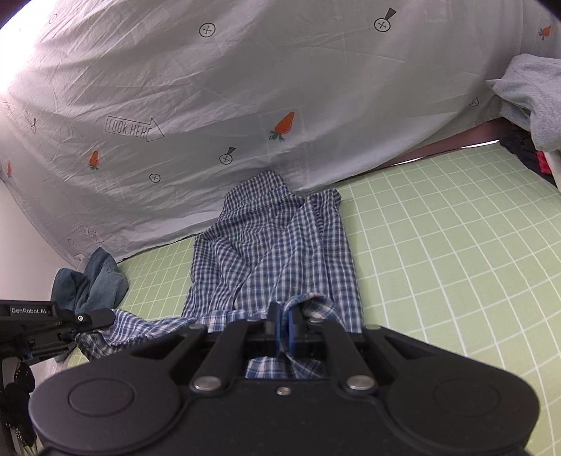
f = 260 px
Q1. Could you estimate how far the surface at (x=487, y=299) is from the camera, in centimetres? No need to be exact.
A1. 23 cm

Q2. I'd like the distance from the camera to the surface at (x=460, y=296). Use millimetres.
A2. 251 mm

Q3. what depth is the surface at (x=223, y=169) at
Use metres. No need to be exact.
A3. 0.53 m

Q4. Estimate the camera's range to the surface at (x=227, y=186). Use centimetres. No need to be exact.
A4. 57 cm

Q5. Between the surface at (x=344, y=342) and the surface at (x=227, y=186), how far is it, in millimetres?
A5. 533 mm

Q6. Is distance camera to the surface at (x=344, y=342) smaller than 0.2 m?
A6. yes

